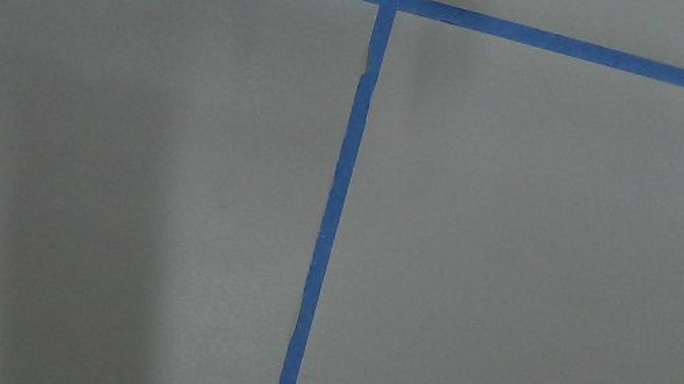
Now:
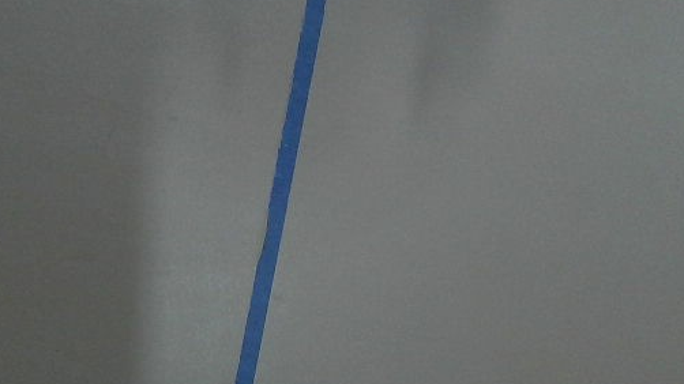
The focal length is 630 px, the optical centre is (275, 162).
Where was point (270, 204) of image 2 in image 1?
[305, 289]
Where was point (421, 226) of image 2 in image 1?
[440, 318]
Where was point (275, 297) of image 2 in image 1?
[303, 375]
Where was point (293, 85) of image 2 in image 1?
[334, 183]
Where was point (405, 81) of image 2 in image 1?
[434, 186]
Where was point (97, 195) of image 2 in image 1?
[148, 270]
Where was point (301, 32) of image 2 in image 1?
[344, 137]
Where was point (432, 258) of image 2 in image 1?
[449, 348]
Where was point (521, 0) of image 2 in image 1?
[540, 123]
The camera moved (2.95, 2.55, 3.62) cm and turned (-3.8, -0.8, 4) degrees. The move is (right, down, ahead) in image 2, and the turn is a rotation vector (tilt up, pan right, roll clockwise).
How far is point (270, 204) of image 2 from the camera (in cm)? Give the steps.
Match in image 1: (305, 289)
Lens distortion: small
Corrected for the turn = (305, 289) rotated by (3.8, 0.8, -4) degrees = (321, 243)
Shift in x = 321 - 270 = 51 px
Pixels from centre = 321 - 275 = 46 px
Depth = (focal length × move right - pixels from centre × move ahead) / shift = (630 × 2.95 - 46 × 3.62) / 51 = (1858.5 - 166.52) / 51 = 1691.98 / 51 = 33.2 cm
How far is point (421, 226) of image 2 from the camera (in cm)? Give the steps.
Match in image 1: (440, 318)
Lens distortion: small
Corrected for the turn = (440, 318) rotated by (3.8, 0.8, -4) degrees = (456, 263)
Shift in y = 263 - 226 = 37 px
Pixels from centre = 263 - 162 = 101 px
Depth = (focal length × move down - pixels from centre × move ahead) / shift = (630 × 2.55 - 101 × 3.62) / 37 = (1606.5 - 365.62) / 37 = 1240.88 / 37 = 33.5 cm
